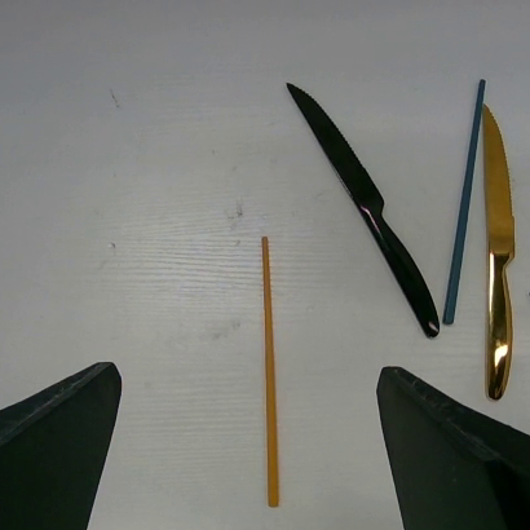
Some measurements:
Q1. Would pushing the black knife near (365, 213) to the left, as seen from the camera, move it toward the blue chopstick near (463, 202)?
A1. no

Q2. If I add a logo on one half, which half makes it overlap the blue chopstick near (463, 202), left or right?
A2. right

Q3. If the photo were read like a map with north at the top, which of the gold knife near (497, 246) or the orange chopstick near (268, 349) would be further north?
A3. the gold knife

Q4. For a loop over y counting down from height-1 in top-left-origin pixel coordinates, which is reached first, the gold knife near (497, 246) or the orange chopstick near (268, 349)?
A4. the orange chopstick

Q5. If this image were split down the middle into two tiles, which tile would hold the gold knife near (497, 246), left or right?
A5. right

